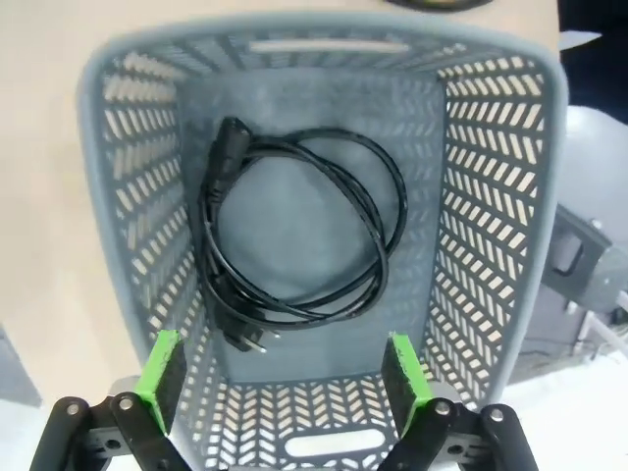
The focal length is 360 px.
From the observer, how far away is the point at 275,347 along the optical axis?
1.051 feet

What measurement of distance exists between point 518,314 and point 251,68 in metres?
0.233

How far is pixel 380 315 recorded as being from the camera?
0.318 metres

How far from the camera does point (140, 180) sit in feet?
0.566

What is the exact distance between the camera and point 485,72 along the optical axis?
180 millimetres

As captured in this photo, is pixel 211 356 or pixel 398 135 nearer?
pixel 398 135

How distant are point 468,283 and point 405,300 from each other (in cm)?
7.9

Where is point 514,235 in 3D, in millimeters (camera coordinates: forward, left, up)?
(188, -118, 5)

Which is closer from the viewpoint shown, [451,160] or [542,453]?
[451,160]

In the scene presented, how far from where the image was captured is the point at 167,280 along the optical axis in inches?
8.20

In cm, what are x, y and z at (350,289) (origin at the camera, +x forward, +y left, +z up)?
(28.6, -3.0, -3.7)

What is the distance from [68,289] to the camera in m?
0.282

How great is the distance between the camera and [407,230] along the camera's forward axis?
0.287 meters

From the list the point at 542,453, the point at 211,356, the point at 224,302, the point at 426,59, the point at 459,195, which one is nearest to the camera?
the point at 426,59

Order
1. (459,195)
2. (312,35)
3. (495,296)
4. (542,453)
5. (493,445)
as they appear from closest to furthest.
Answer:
(493,445) < (312,35) < (495,296) < (459,195) < (542,453)

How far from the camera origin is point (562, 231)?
115.0 cm

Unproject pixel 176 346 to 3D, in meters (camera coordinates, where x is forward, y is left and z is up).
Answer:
(0.121, 0.051, -0.038)

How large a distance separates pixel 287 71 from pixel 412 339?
10.39 inches

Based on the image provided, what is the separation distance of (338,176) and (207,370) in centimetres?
18.9

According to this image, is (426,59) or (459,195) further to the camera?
(459,195)

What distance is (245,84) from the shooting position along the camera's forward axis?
0.230 metres

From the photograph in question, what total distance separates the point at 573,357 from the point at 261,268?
7.311ft

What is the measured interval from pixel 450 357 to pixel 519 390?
180.3 cm
